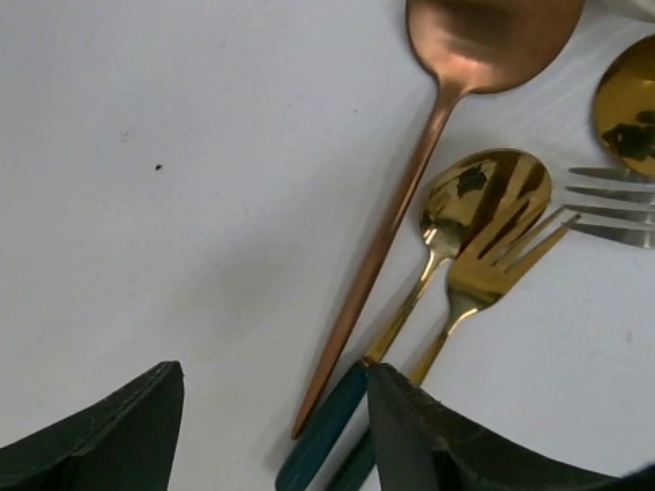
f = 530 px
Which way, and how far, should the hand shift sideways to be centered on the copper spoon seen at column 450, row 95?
That's 5.8 centimeters to the right.

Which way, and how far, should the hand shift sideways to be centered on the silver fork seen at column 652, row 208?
That's 12.6 centimeters to the right.

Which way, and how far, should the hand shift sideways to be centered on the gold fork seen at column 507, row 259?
That's 8.4 centimeters to the right.

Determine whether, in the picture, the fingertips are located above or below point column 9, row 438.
The fingertips appear above point column 9, row 438 in the picture.

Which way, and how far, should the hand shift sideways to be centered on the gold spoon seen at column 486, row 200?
That's 7.3 centimeters to the right.

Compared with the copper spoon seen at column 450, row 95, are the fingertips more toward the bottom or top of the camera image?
The fingertips are nearer the bottom of the camera image than the copper spoon seen at column 450, row 95.

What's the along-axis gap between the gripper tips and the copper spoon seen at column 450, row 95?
8.3 centimeters from the fingertips.

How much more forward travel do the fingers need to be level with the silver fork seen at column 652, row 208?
About 5.6 centimeters along the axis.

